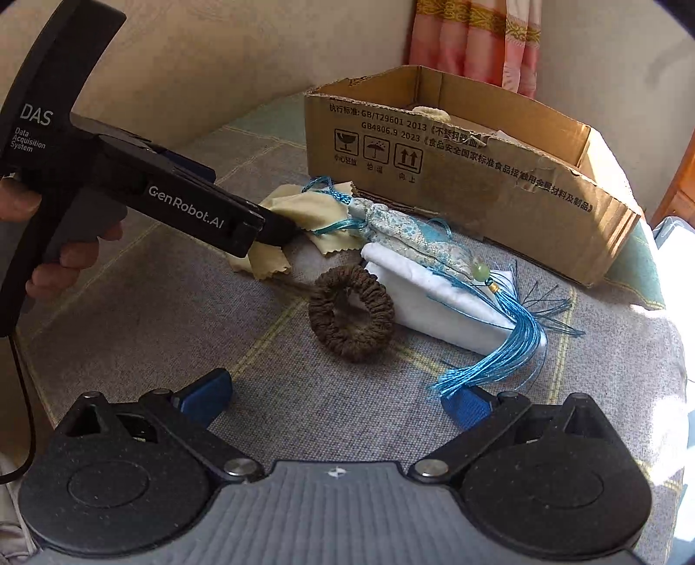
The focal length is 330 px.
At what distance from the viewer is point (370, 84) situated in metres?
0.268

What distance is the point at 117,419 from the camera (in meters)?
0.072

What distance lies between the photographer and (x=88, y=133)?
0.270 ft

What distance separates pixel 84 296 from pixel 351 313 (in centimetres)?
19.1

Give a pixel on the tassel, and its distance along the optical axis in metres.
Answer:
[491, 357], 0.129 metres

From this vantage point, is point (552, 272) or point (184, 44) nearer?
point (552, 272)

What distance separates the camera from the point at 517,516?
0.041 m

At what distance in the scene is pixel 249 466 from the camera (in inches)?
2.44

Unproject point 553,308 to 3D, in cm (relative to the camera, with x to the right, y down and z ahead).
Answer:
(14.4, 0.7, 18.1)

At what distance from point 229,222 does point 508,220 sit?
173mm

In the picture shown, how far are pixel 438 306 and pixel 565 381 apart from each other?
0.314 feet

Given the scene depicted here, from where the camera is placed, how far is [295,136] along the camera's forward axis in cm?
32.0

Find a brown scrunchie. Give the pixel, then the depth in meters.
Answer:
(352,320), 0.162 meters

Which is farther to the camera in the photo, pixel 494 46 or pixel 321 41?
pixel 494 46

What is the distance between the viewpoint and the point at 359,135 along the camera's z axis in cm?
20.8

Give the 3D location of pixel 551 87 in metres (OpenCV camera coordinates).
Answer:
(0.725, -0.718, 0.744)

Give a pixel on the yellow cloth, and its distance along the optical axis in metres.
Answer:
(304, 209), 0.184 metres

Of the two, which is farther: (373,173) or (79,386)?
(373,173)

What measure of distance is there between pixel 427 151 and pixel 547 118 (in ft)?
0.846

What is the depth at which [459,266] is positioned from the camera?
0.142 meters
